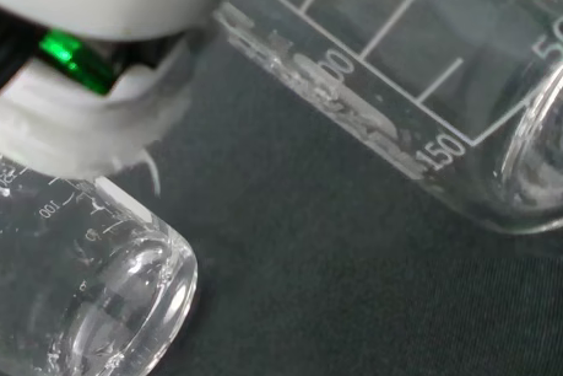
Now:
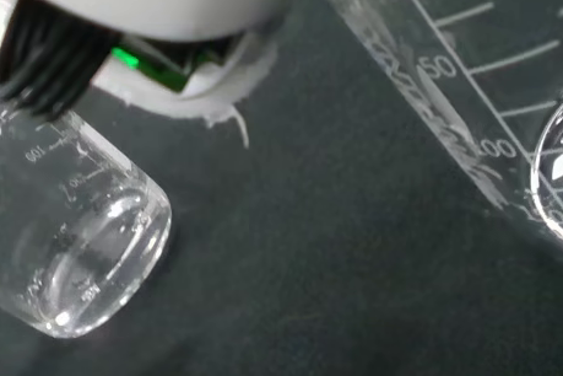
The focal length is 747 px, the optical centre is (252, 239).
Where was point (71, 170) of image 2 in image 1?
[88, 225]
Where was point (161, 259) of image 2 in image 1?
[189, 318]
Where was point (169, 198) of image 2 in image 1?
[194, 249]
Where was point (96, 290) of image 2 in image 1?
[120, 357]
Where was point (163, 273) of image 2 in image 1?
[192, 334]
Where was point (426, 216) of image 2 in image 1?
[494, 268]
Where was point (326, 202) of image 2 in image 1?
[372, 251]
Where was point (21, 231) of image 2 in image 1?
[36, 298]
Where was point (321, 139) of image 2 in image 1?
[360, 179]
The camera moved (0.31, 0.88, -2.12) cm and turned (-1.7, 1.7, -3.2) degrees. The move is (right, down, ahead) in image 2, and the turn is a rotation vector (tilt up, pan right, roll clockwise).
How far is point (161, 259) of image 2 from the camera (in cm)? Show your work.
Same point in image 1: (189, 318)
Lens distortion: small
With the camera's turn undone = (189, 318) rotated by (1.7, -1.7, 3.2) degrees = (163, 292)
Disparity in y = 292 - 259 = 33 px
Pixels from centre = 292 - 239 = 53 px
Depth = (focal length * move down - pixels from centre * move ahead) / disparity = (747 * 0.88 - 53 * (-2.12)) / 33 = (657.36 - (-112.36)) / 33 = 769.72 / 33 = 23.3 cm
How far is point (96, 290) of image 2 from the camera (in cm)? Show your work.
Same point in image 1: (120, 357)
Lens distortion: small
With the camera's turn undone = (120, 357) rotated by (1.7, -1.7, 3.2) degrees = (92, 327)
Disparity in y = 327 - 290 = 37 px
Pixels from centre = 327 - 239 = 88 px
Depth = (focal length * move down - pixels from centre * move ahead) / disparity = (747 * 0.88 - 88 * (-2.12)) / 37 = (657.36 - (-186.56)) / 37 = 843.92 / 37 = 22.8 cm
